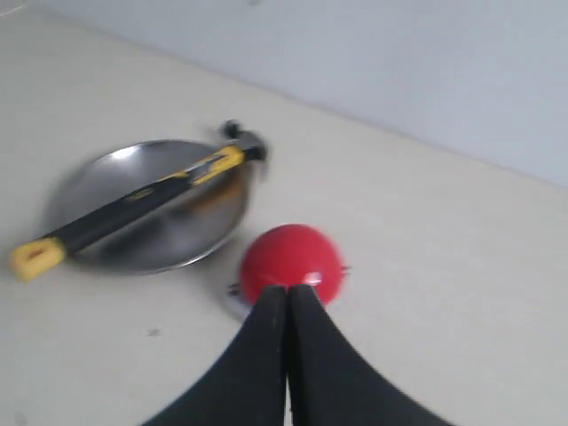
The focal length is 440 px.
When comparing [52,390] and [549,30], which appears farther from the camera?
[549,30]

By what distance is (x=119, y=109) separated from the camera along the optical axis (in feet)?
2.052

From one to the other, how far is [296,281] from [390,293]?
0.119 meters

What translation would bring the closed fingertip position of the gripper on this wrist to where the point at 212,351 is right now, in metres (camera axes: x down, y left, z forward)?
(0.098, 0.060, 0.248)

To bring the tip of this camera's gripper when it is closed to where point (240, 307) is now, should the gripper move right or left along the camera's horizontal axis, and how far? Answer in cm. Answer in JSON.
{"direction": "left", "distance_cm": 3.8}

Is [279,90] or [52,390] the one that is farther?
[279,90]

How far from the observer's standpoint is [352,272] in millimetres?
436

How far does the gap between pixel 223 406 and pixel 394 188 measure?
49.8cm

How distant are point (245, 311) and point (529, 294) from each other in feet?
0.905

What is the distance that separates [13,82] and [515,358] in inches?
28.74

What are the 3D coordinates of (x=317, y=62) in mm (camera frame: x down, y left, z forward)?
(-187, -49, 624)

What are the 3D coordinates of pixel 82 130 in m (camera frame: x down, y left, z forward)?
(-0.084, 0.263, 0.581)

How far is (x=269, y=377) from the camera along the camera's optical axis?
0.074 meters

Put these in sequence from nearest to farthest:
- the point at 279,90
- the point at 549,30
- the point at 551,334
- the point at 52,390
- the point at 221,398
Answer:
the point at 221,398 → the point at 52,390 → the point at 551,334 → the point at 549,30 → the point at 279,90

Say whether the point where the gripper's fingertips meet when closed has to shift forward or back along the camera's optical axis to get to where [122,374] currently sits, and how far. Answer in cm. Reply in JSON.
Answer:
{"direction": "forward", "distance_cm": 23.0}

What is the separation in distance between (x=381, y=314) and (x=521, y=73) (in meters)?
0.313

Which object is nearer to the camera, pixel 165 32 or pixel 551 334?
pixel 551 334

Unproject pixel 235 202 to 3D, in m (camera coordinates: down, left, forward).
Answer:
(0.010, 0.053, 0.491)

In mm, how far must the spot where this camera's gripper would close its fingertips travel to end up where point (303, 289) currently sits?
12

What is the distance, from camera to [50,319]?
38.1cm

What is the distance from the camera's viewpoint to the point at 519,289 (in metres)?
0.432

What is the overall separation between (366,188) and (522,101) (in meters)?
0.201

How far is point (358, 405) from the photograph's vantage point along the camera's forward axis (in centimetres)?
6.5

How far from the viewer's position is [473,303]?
41.7 cm

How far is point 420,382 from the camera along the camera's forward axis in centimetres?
35.7

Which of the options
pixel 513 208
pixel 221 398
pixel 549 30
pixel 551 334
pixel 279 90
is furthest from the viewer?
pixel 279 90

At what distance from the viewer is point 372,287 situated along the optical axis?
425mm
